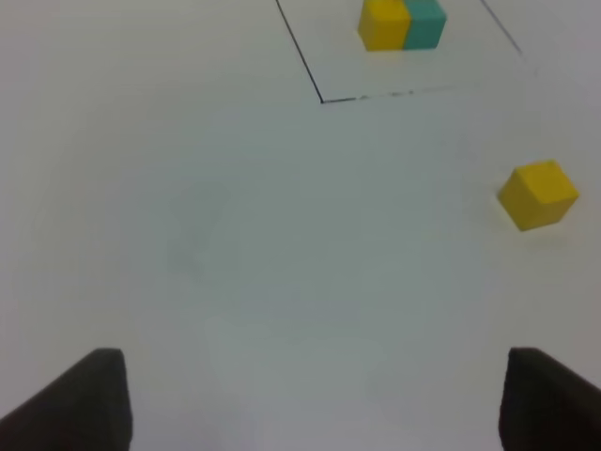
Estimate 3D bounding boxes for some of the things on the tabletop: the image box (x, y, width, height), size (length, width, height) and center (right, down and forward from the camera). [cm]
- yellow cube: [499, 161, 80, 69], [4.0, 3.7, 3.9], [18.8, -2.0, 45.8] cm

